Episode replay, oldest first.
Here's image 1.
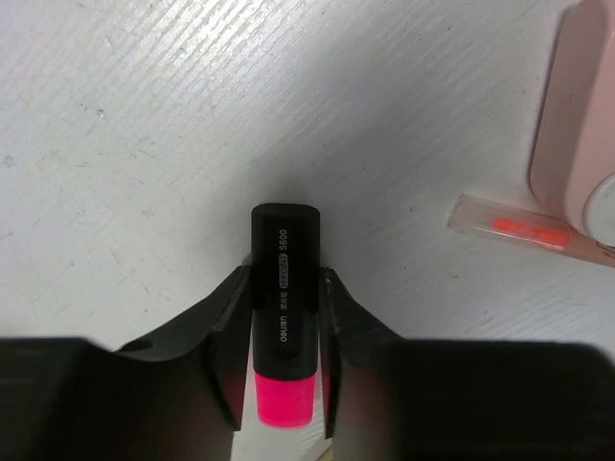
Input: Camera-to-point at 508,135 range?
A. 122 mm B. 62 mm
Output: A.
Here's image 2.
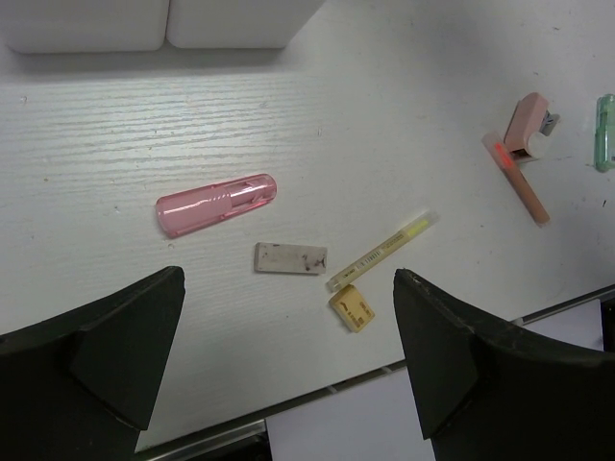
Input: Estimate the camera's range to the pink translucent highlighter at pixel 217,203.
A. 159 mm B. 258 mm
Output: B.
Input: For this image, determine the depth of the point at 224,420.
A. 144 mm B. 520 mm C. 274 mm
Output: C.
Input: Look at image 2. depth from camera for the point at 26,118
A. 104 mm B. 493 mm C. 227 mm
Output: C.
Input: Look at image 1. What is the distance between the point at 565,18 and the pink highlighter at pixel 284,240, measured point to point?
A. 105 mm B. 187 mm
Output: A.
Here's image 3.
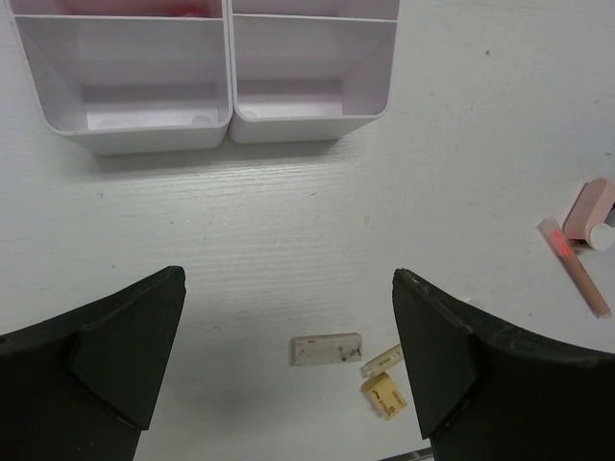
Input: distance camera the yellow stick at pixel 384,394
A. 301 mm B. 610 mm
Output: A.
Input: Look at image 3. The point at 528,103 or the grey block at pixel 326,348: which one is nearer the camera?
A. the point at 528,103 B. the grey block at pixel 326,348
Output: B.
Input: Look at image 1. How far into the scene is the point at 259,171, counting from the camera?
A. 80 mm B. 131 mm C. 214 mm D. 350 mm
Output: B.
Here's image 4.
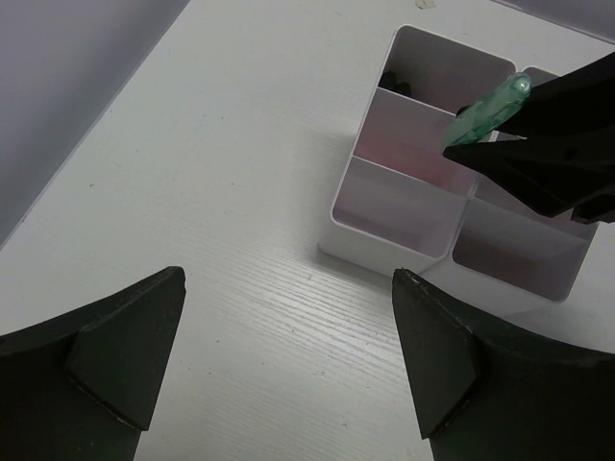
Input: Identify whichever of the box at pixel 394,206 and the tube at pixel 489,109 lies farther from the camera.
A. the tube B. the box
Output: B.
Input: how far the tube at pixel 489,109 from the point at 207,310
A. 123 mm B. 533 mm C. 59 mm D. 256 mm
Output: D.
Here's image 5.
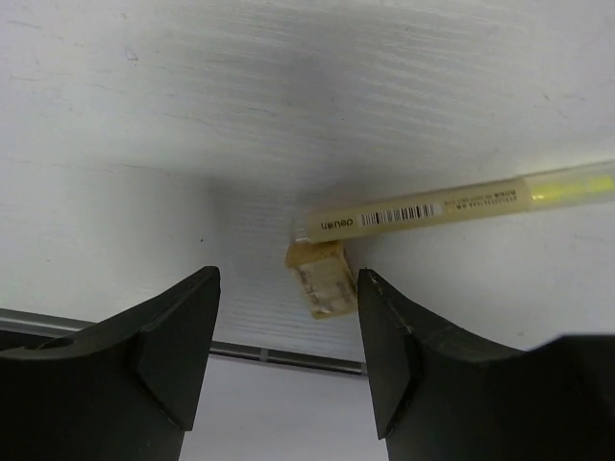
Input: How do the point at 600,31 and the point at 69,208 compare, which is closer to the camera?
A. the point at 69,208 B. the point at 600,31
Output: B.
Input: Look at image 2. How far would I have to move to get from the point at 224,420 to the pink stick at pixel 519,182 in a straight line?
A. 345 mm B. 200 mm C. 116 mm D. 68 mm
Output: A.
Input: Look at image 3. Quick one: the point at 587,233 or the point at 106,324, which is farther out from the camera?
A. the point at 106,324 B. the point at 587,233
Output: B.
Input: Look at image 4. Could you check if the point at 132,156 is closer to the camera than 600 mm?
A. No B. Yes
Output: B.
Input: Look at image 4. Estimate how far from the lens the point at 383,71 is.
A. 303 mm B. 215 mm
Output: A.
